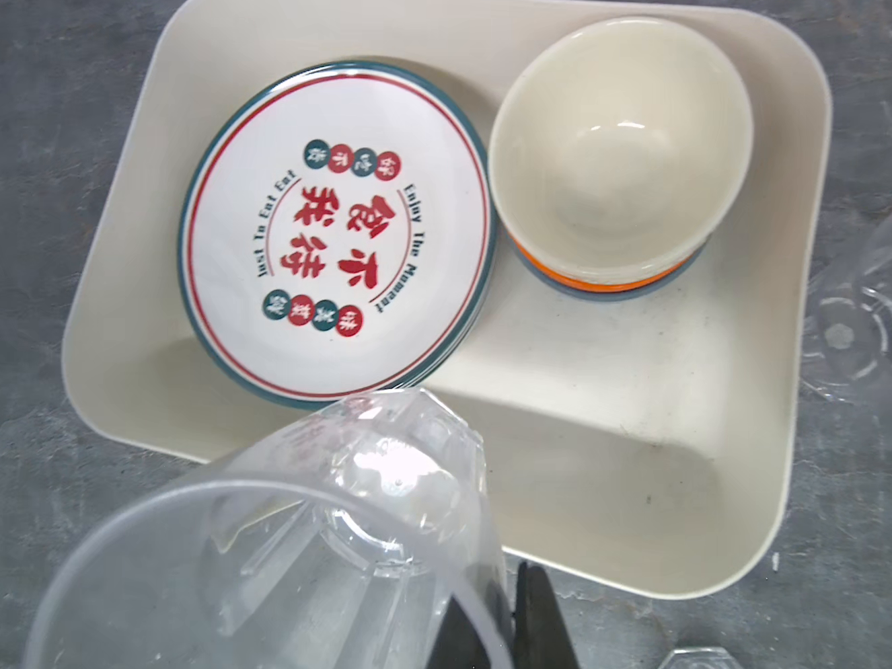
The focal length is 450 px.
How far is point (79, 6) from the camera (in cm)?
38.5
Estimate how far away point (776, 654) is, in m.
0.24
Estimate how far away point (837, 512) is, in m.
0.25
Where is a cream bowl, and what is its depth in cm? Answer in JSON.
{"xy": [622, 138], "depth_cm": 24.5}
